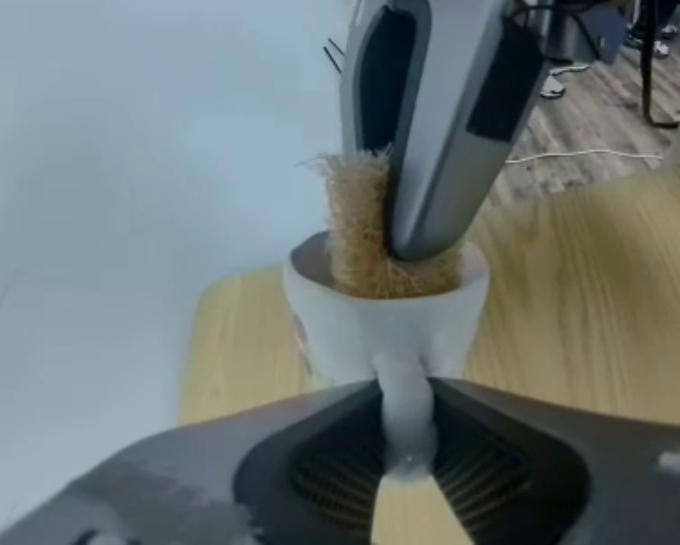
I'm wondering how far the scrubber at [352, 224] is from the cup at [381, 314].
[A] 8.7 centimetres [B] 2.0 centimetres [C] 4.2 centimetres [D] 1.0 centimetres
C

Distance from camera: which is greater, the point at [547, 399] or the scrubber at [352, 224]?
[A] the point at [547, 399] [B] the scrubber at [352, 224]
A

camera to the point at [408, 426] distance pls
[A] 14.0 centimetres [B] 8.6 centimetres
B

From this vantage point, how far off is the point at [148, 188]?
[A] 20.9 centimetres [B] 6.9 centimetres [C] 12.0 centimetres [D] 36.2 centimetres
D

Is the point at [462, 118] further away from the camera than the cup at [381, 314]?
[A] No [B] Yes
A

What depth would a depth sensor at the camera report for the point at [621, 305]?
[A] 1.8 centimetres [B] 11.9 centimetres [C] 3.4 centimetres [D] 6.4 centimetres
B

